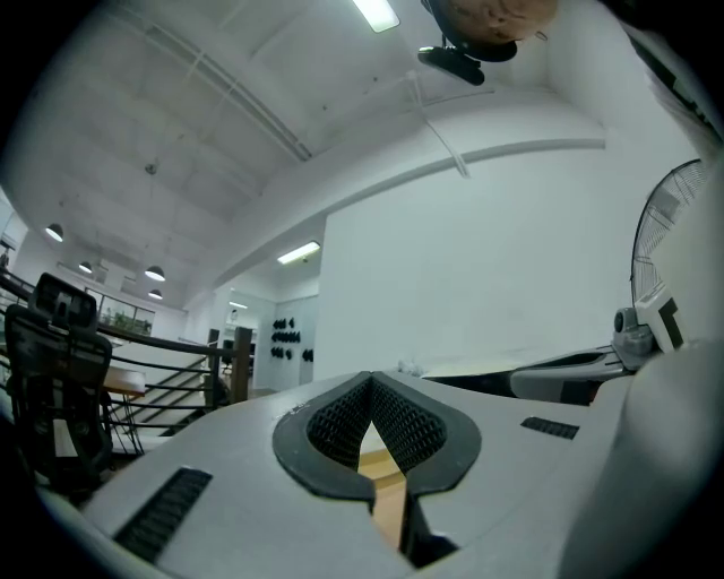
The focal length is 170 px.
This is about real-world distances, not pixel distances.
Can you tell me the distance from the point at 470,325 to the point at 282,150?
2776 millimetres

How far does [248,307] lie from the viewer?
139.14 inches

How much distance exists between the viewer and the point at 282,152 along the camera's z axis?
180.7 centimetres

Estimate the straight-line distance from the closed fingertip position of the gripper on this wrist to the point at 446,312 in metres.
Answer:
0.654

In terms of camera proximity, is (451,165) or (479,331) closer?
(479,331)

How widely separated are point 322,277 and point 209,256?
3.986 metres

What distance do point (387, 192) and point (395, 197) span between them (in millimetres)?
86

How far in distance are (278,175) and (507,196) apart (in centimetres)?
279.0

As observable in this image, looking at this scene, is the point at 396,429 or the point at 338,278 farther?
the point at 338,278

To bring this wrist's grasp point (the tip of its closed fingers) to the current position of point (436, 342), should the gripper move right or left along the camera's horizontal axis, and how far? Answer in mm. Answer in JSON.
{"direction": "right", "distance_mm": 281}

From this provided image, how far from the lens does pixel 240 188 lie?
84.61 inches

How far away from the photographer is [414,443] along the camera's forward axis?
6.2cm

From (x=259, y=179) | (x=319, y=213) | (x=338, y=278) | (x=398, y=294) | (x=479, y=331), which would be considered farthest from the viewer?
(x=259, y=179)

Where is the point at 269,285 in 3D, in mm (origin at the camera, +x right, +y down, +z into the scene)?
(-2362, -62, 3903)

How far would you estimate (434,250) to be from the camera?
0.776 m

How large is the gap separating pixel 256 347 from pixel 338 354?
3596 millimetres

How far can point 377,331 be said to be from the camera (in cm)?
79.0

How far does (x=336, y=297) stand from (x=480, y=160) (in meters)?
1.223

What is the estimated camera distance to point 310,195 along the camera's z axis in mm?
1453

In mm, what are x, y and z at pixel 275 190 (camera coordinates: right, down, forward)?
(-1247, -1354, 2025)

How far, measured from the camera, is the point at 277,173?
6.918 ft

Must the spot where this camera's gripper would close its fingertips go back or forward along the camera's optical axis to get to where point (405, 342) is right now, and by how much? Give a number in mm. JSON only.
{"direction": "forward", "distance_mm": 604}

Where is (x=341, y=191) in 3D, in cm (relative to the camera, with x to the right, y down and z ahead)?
(-19.0, -74.9, 121.7)

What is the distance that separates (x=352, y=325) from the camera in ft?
2.838

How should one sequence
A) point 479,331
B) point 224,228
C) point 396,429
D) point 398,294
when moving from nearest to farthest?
point 396,429 < point 479,331 < point 398,294 < point 224,228

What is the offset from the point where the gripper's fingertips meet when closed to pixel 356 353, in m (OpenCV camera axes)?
(-0.050, 0.266, 0.692)

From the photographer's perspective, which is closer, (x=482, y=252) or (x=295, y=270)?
(x=482, y=252)
